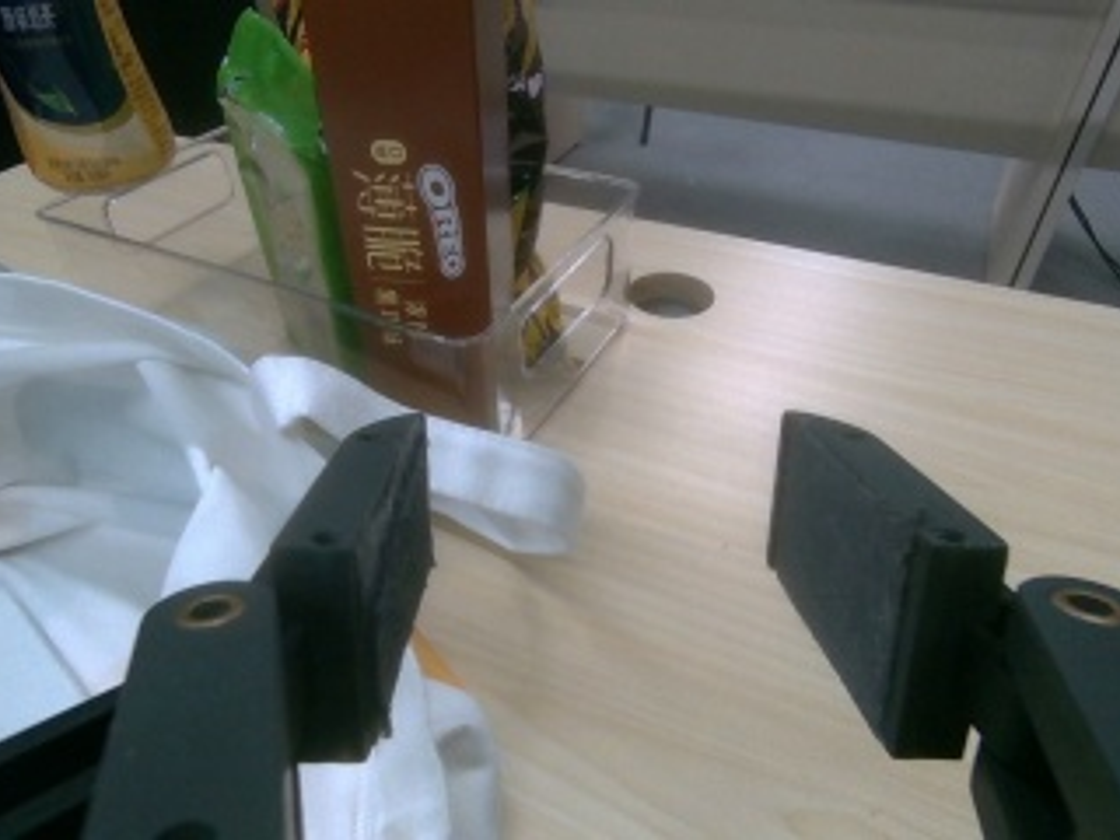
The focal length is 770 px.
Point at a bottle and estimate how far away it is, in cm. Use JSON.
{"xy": [89, 117], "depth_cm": 31.3}
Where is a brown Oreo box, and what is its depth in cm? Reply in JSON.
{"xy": [407, 57], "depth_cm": 22.9}
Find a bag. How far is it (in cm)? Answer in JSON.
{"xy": [57, 463], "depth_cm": 30.6}
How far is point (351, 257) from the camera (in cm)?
27.8
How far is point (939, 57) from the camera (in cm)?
127.2
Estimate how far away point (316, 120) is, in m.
0.253
